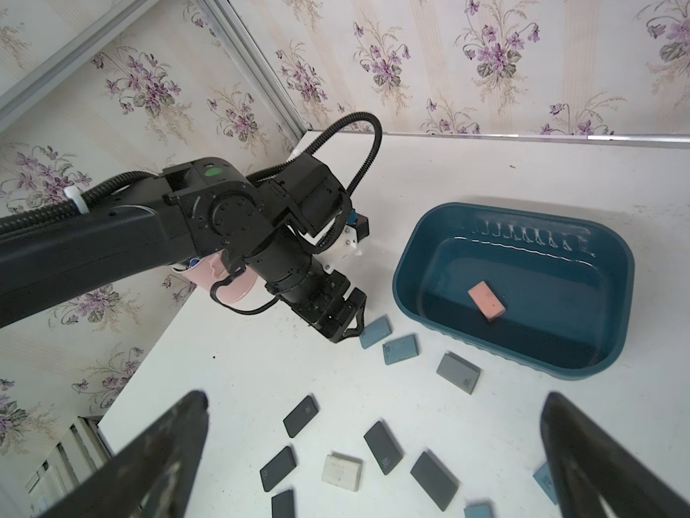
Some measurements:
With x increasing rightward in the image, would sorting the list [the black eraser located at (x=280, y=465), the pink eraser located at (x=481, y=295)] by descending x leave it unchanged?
no

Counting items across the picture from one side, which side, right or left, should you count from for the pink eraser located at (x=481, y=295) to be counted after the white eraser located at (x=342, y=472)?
left

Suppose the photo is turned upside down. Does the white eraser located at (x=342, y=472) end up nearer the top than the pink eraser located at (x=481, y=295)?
yes

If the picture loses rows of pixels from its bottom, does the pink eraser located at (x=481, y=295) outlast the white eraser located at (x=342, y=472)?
yes

